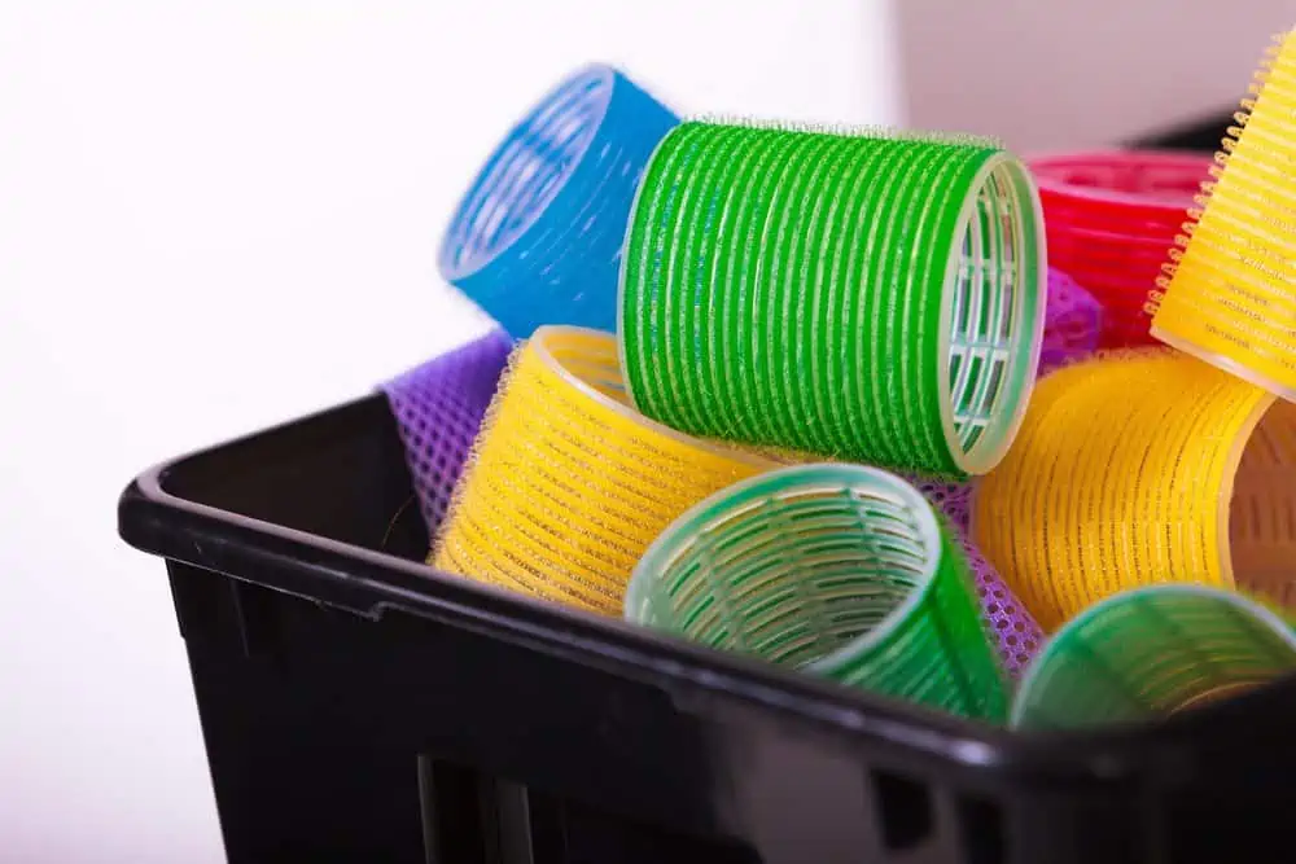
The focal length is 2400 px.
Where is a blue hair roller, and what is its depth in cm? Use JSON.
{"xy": [557, 205], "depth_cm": 37.7}
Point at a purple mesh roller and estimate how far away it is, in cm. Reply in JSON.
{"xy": [443, 416], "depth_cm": 40.0}
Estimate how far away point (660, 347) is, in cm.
35.1
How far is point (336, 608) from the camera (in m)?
0.323
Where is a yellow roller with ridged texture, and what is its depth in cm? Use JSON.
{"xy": [573, 477], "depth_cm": 34.9}
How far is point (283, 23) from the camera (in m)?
0.490
